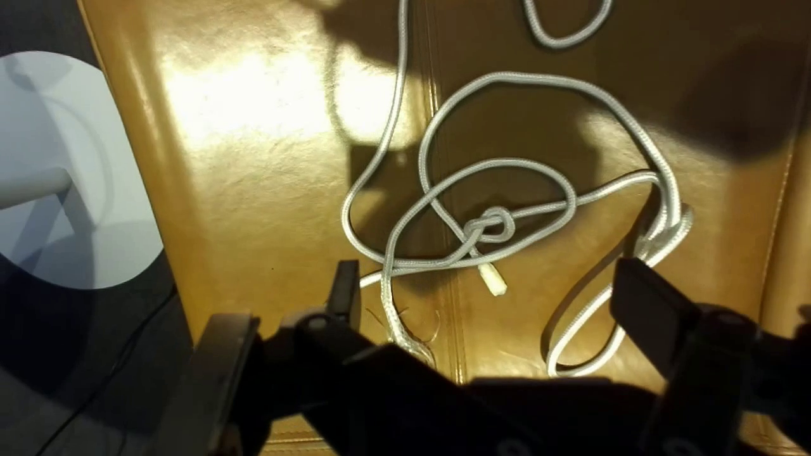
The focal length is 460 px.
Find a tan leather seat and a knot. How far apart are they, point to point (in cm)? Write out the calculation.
Tan leather seat: at (251, 80), depth ≈ 30.9 cm
Knot: at (497, 216), depth ≈ 31.1 cm
Gap across the image ≈ 18.7 cm
Depth gap = 31.1 - 30.9 = 0.2 cm
Straight-line distance = √(gap across the image² + depth gap²) = √(18.7² + 0.2²) = 18.7 cm
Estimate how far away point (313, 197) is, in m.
0.330
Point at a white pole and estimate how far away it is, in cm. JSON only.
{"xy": [26, 189], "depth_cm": 102.1}
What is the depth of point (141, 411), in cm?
133.5
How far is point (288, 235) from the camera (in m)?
0.340
